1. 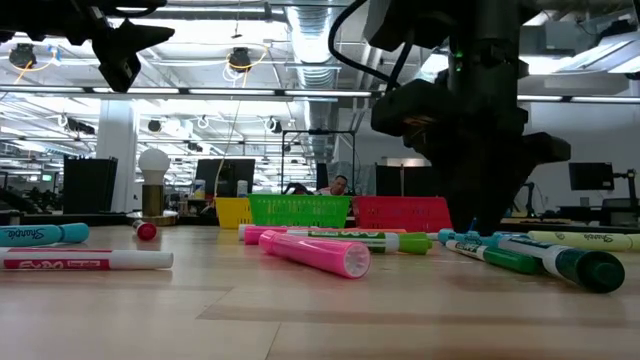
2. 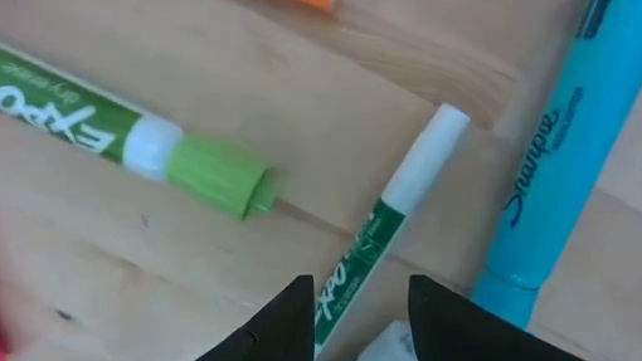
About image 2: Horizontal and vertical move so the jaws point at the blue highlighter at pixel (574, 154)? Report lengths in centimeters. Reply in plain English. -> 4.8 centimeters to the right and 3.7 centimeters up to line up with the blue highlighter at pixel (574, 154).
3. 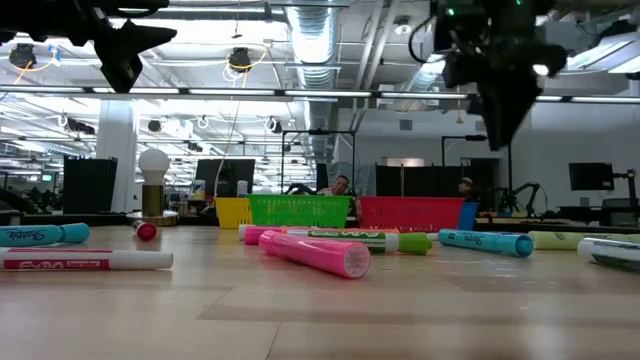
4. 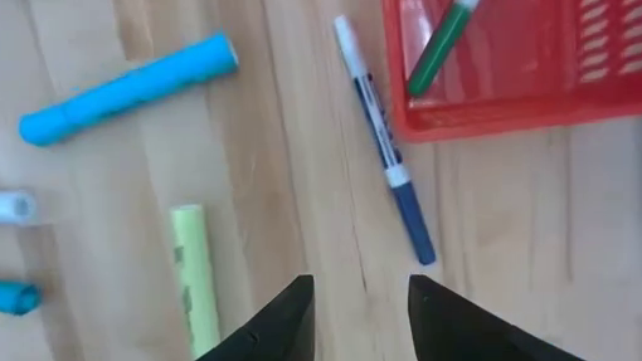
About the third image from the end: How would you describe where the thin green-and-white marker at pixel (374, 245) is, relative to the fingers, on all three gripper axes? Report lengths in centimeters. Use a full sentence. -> You'd move 0.4 centimeters to the right, 0.8 centimeters up and 0.9 centimeters forward.
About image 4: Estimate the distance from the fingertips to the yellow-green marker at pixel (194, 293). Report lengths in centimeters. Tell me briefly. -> Close to 14.3 centimeters.
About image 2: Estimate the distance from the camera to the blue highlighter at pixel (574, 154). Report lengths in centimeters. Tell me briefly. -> 9.4 centimeters.
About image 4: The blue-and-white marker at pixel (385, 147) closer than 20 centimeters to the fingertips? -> Yes
